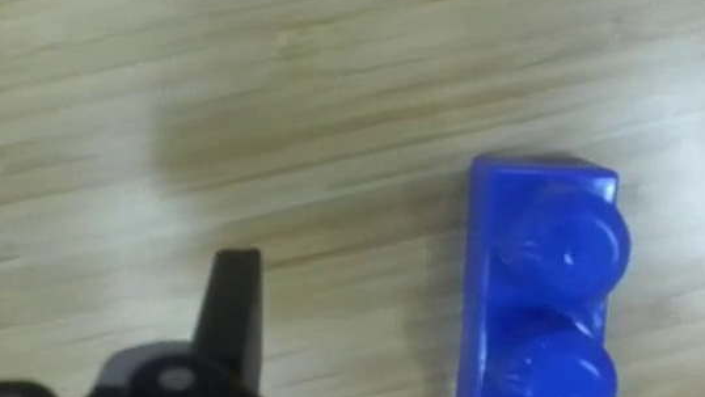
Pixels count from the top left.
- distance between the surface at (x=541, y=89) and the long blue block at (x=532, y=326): 5.9 cm
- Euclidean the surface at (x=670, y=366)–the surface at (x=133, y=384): 18.2 cm
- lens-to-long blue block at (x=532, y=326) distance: 22.6 cm
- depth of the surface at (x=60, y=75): 22.9 cm
